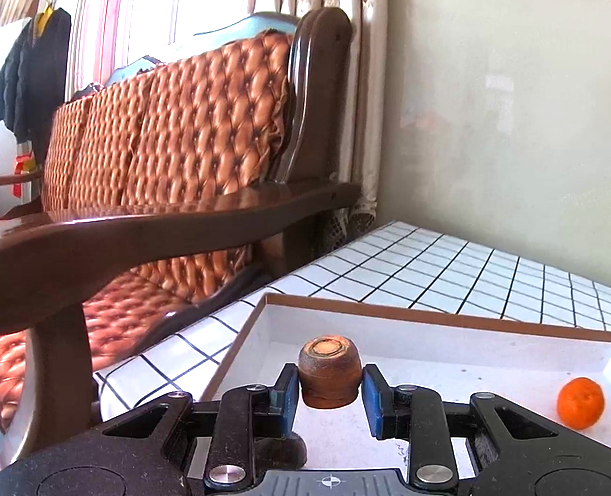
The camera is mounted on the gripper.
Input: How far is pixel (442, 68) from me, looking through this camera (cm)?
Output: Estimated at 55.1 cm.
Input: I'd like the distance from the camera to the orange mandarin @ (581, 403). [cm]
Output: It's roughly 16.9 cm from the lens.
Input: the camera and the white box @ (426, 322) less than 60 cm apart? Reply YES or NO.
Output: YES
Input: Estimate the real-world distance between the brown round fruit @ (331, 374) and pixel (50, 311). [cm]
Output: Just about 25.1 cm.
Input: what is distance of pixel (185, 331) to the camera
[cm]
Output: Depth: 29.7 cm.
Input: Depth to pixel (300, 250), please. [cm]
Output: Estimated at 57.5 cm.
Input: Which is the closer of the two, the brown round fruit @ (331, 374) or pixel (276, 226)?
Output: The brown round fruit @ (331, 374) sits closer.
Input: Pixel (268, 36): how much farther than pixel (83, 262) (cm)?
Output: It's 31.4 cm deeper.
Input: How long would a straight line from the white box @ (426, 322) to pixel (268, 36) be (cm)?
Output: Roughly 57.7 cm.
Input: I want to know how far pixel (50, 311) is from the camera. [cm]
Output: It's 23.6 cm away.
